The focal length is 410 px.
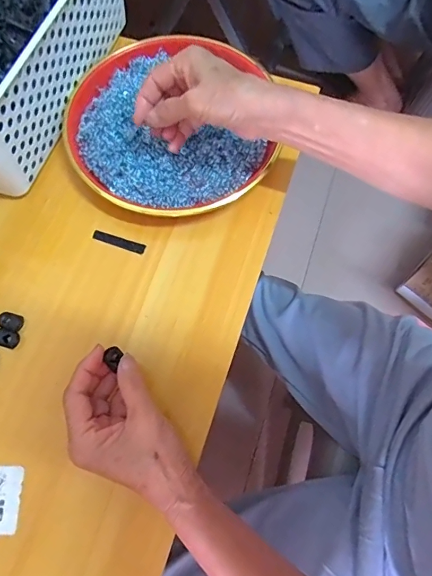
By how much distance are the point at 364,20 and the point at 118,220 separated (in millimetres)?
597

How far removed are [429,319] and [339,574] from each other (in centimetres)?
61.5

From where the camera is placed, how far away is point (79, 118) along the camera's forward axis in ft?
1.414

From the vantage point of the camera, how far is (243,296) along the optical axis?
1.270ft

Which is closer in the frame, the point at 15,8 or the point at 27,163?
the point at 27,163

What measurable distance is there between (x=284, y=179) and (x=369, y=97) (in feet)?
2.143

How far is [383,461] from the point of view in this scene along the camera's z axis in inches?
16.68

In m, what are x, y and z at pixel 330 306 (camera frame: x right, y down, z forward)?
(0.162, 0.027, 0.582)

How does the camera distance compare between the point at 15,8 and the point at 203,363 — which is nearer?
the point at 203,363

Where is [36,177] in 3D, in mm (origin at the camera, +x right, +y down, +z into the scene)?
(-183, -113, 421)

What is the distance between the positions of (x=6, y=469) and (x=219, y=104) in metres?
0.345

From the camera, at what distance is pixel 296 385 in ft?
1.867

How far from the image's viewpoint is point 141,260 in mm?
401

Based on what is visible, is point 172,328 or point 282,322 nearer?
point 172,328

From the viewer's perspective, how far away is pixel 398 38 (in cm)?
70.9

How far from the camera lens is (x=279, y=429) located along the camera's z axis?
31.73 inches

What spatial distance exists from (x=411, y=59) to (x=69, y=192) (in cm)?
87.6

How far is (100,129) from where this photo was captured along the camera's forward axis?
0.417m

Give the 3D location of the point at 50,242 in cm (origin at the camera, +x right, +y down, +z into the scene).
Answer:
(-16.2, -4.5, 40.5)

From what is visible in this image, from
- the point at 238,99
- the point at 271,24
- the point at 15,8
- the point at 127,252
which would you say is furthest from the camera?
the point at 271,24

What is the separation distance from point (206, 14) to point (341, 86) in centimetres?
38.5

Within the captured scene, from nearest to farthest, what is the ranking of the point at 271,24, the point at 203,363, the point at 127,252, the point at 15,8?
the point at 203,363
the point at 127,252
the point at 15,8
the point at 271,24

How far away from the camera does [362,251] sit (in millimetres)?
906
